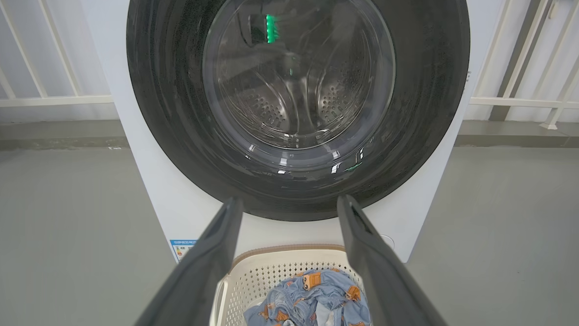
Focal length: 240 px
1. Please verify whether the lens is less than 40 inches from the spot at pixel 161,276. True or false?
true
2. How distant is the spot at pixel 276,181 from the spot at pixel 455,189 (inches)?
32.3 inches
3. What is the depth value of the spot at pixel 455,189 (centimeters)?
91.2 centimeters
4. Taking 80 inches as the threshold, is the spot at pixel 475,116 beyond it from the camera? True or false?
false
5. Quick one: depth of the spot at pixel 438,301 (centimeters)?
52.5 centimeters
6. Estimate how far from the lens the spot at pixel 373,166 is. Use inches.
16.2 inches
